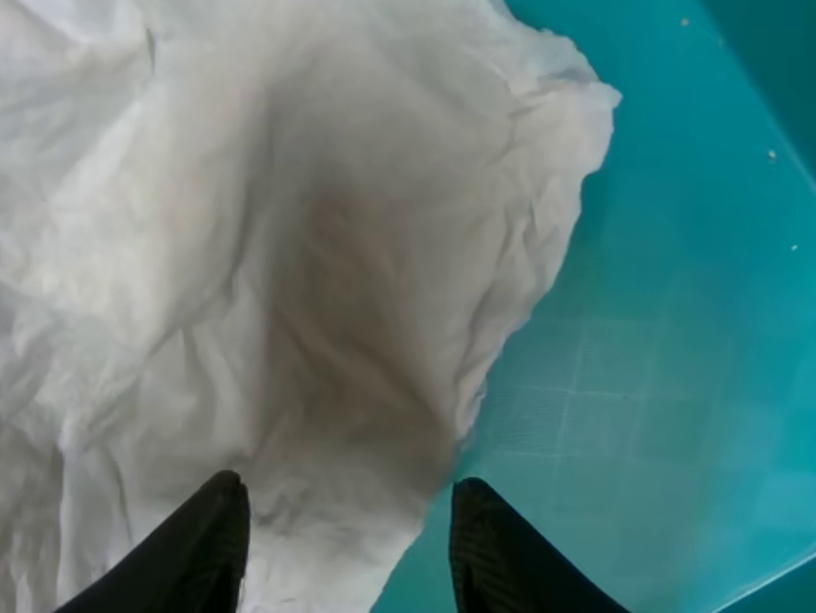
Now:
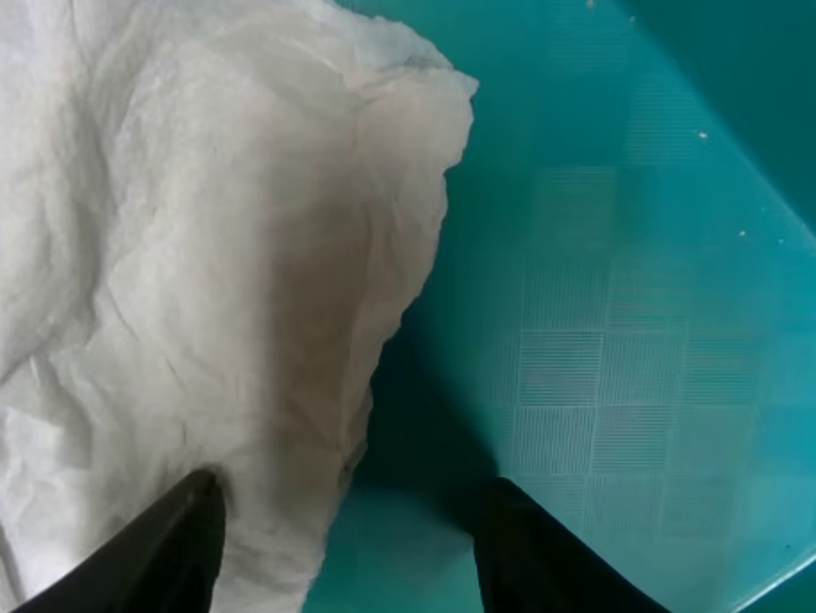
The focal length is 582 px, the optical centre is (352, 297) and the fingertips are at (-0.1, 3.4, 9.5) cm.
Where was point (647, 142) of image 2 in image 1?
[724, 157]
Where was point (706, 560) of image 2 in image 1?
[723, 545]
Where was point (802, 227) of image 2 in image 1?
out of view
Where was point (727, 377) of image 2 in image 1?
[765, 380]
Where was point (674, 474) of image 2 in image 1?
[706, 463]
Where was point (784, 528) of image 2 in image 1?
[798, 520]
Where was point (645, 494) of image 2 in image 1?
[677, 480]
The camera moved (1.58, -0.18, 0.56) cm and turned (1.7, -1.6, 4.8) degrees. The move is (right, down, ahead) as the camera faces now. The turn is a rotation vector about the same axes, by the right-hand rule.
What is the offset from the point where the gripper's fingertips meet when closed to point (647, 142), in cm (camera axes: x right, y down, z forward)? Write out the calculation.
Match in image 1: (724, 157)
Lens distortion: small
Without the rotation = (724, 157) rotated by (-1.7, 1.6, -4.8) degrees = (732, 141)
Parallax in x = 732 - 647 = 85 px
Pixels from centre = 732 - 352 = 380 px
Depth = (focal length * move right - pixels from centre * move ahead) / parallax = (582 * 1.58 - 380 * 0.56) / 85 = (919.56 - 212.8) / 85 = 706.76 / 85 = 8.3 cm
Right of the camera = (x - centre x) * depth / focal length = (647 - 352) * 8.3 / 582 = 4.2 cm
Down from the camera = (y - centre y) * depth / focal length = (142 - 297) * 8.3 / 582 = -2.2 cm
Offset = (right, down, depth) - fingertips = (4.2, -2.2, 8.3) - (-0.1, 3.4, 9.5) = (4.3, -5.6, -1.2) cm
Between the fingers? no
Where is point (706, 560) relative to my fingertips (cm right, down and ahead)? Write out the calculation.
Match in image 1: (723, 545)
Lens distortion: small
Without the rotation = (723, 545) rotated by (-1.7, 1.6, -4.8) degrees = (772, 537)
Parallax in x = 772 - 706 = 66 px
Pixels from centre = 772 - 352 = 420 px
Depth = (focal length * move right - pixels from centre * move ahead) / parallax = (582 * 1.58 - 420 * 0.56) / 66 = (919.56 - 235.2) / 66 = 684.36 / 66 = 10.4 cm
Right of the camera = (x - centre x) * depth / focal length = (706 - 352) * 10.4 / 582 = 6.3 cm
Down from the camera = (y - centre y) * depth / focal length = (560 - 297) * 10.4 / 582 = 4.7 cm
Offset = (right, down, depth) - fingertips = (6.3, 4.7, 10.4) - (-0.1, 3.4, 9.5) = (6.4, 1.3, 0.9) cm
Between the fingers? no
